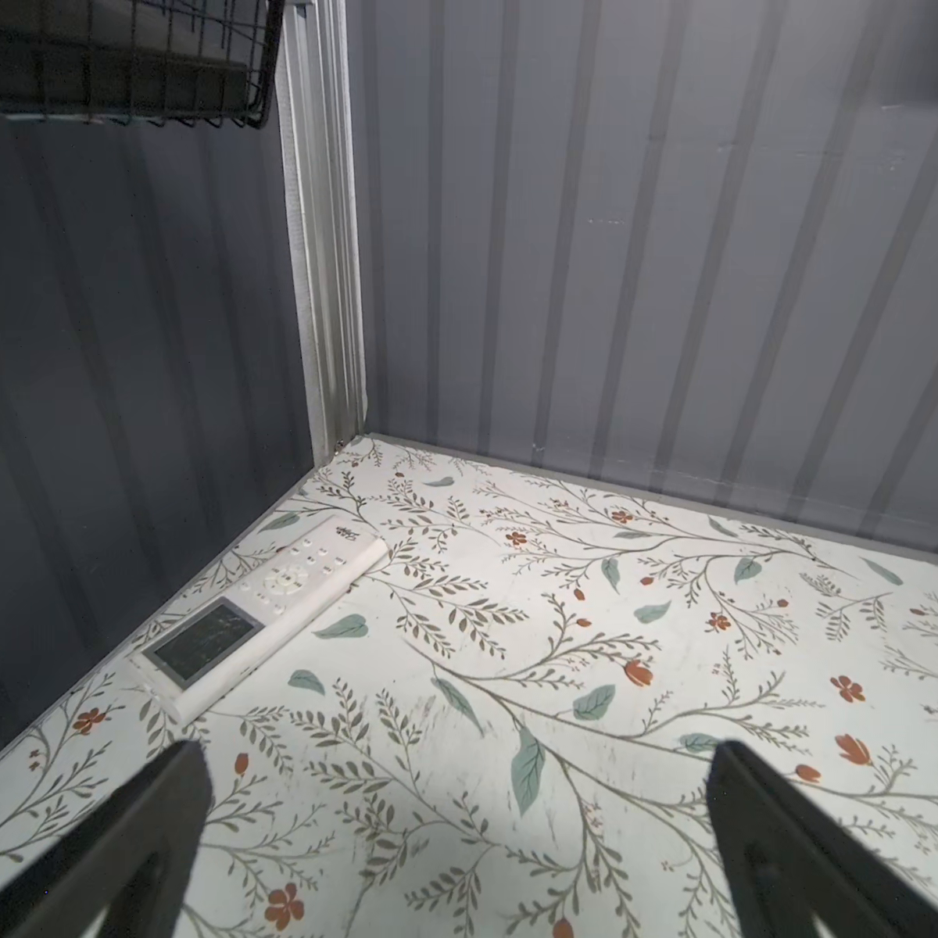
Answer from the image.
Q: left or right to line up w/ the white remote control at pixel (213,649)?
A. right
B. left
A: B.
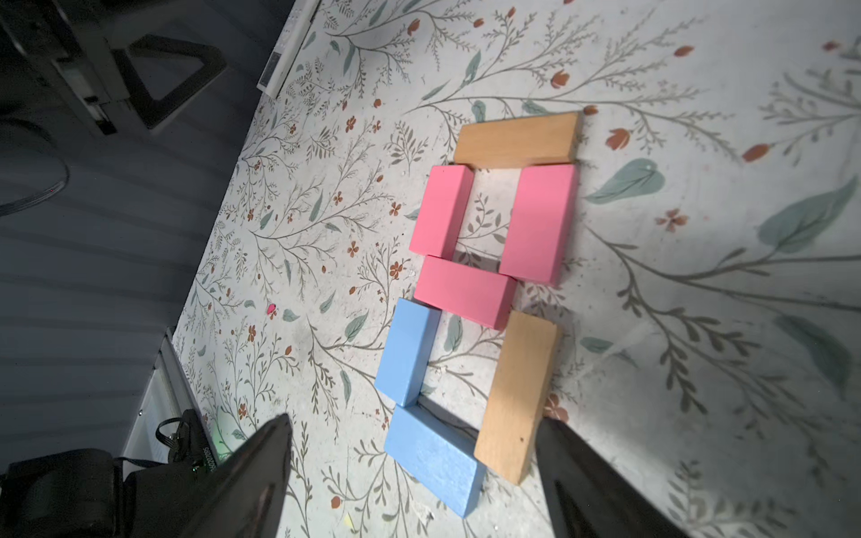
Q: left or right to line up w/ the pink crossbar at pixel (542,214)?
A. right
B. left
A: A.
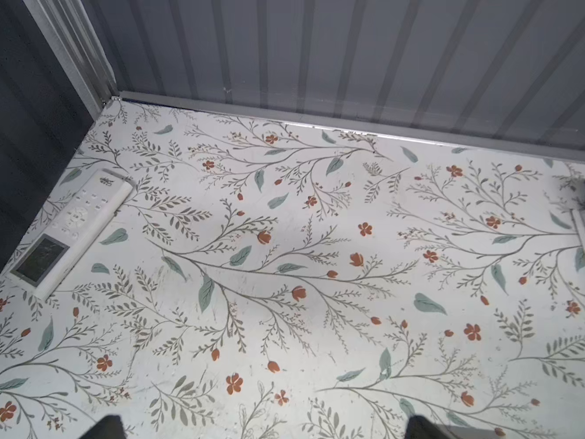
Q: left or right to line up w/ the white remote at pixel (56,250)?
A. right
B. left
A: B.
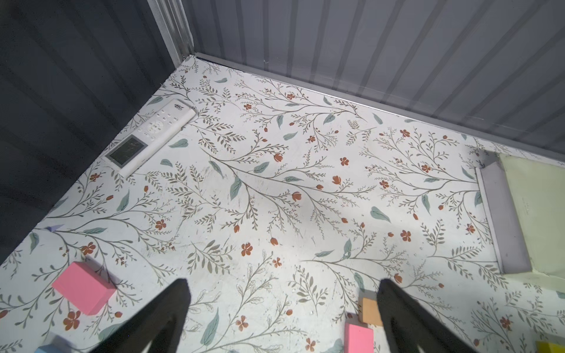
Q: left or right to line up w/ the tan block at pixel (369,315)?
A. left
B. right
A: B.
